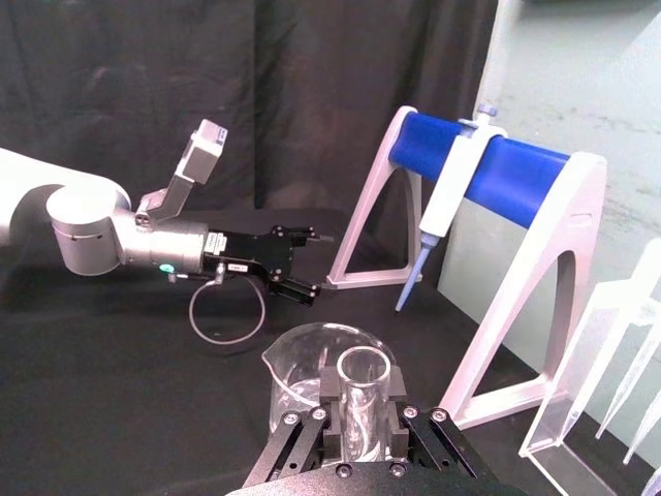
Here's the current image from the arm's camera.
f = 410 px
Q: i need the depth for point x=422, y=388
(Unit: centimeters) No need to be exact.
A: 47
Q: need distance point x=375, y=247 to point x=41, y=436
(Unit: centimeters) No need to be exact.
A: 58
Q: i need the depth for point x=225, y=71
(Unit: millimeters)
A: 750
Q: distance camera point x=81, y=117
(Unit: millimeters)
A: 714
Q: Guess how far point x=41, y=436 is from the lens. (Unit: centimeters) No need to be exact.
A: 35
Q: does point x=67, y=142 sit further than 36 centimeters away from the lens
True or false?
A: true
